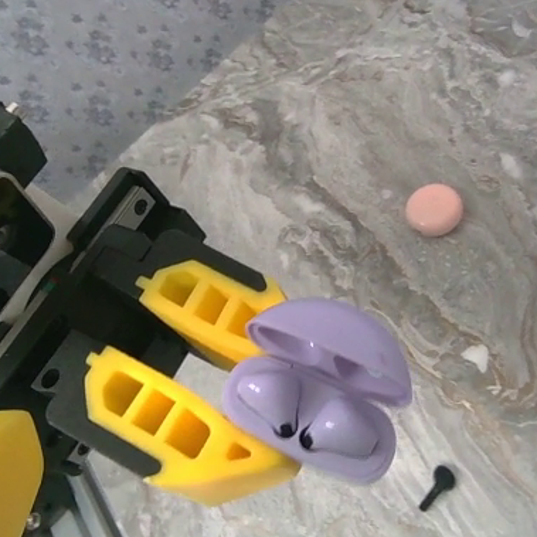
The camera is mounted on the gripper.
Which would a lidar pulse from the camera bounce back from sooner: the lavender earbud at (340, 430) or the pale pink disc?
the lavender earbud
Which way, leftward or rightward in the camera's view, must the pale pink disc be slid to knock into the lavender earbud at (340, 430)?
leftward
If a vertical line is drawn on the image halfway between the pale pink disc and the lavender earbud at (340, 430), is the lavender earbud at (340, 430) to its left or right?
left
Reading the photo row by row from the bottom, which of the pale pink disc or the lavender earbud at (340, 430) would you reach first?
the lavender earbud
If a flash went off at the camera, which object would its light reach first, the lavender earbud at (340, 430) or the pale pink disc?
the lavender earbud
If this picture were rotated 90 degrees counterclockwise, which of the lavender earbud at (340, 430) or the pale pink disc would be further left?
the pale pink disc
